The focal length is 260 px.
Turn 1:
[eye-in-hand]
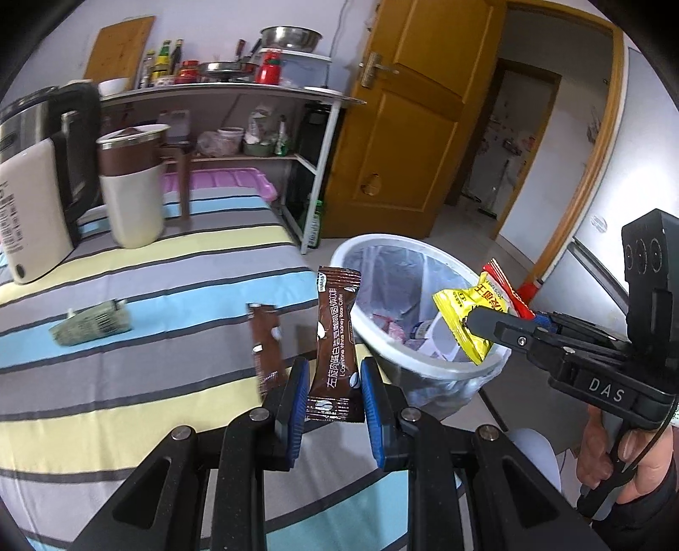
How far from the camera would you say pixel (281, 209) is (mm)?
1427 mm

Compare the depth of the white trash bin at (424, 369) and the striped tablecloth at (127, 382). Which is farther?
The white trash bin

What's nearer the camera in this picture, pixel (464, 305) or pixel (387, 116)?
Pixel (464, 305)

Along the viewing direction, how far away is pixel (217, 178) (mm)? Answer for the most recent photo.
904 mm

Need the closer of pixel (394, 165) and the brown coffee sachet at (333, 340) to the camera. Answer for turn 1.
The brown coffee sachet at (333, 340)

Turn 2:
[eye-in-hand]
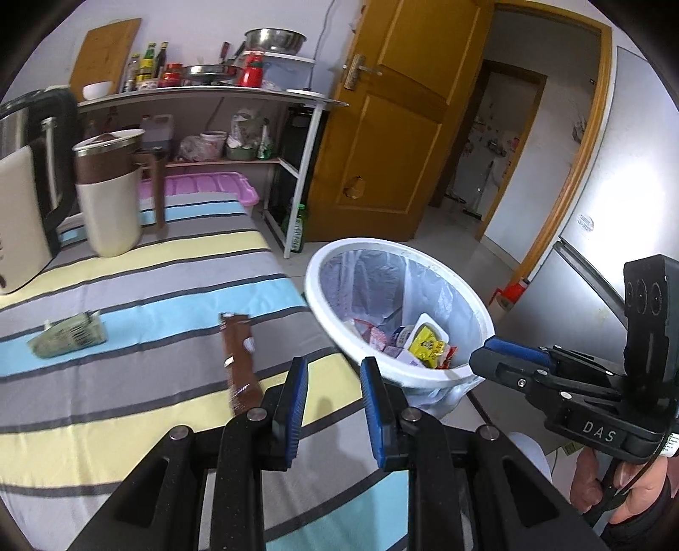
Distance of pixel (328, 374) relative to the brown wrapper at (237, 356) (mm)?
70 mm

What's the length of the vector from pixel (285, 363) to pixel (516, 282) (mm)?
1292 mm

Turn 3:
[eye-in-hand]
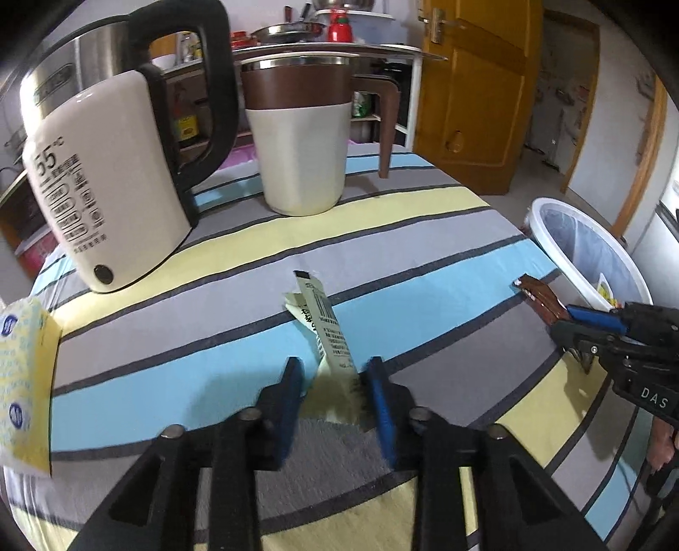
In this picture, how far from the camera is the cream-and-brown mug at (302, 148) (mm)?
165 mm

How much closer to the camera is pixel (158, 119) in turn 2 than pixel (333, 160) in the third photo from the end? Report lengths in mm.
396 mm

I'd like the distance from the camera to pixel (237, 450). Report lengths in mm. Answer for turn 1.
60 mm

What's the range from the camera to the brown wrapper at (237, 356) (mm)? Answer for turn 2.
176 mm

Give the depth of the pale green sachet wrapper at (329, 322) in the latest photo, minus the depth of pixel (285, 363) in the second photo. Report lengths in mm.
-65 mm

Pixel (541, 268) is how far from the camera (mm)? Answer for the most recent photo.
180 mm

